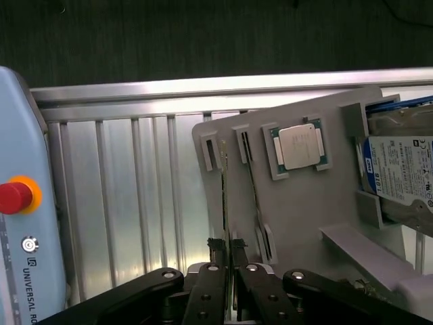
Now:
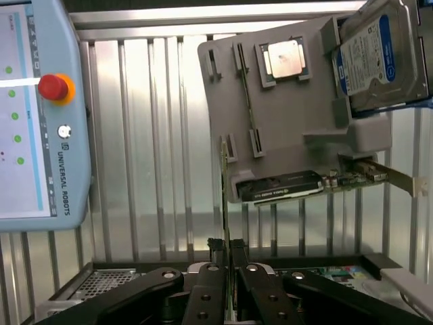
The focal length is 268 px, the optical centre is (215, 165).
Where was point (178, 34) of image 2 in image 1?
[169, 112]
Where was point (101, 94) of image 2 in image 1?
[77, 184]
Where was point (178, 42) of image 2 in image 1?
[169, 119]
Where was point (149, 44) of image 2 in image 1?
[134, 122]
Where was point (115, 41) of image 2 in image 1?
[92, 122]
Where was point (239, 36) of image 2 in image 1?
[243, 116]
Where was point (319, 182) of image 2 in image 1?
hidden
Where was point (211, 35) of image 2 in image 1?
[209, 112]
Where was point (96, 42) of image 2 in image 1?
[69, 122]
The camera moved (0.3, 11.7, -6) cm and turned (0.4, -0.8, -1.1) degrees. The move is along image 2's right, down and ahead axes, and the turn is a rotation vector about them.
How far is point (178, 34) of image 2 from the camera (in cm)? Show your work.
In image 1: (169, 112)
Lens distortion: small
Without the rotation = (169, 112) rotated by (-0.4, 0.8, 1.1) degrees = (174, 113)
Disparity in y = 113 − 34 = 79 px
Pixels from centre = 113 − 165 = -52 px
Depth = (focal length × move down − pixels from centre × move ahead) / disparity = (268 × 11.7 − (-52) × (-6)) / 79 = (3135.6 − 312) / 79 = 2823.6 / 79 = 35.7 cm
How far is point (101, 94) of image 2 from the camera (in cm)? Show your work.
In image 1: (77, 184)
Lens distortion: small
Without the rotation = (77, 184) rotated by (-0.4, 0.8, 1.1) degrees = (81, 183)
Disparity in y = 183 − 94 = 89 px
Pixels from centre = 183 − 165 = 18 px
Depth = (focal length × move down − pixels from centre × move ahead) / disparity = (268 × 11.7 − 18 × (-6)) / 89 = (3135.6 − (-108)) / 89 = 3243.6 / 89 = 36.4 cm
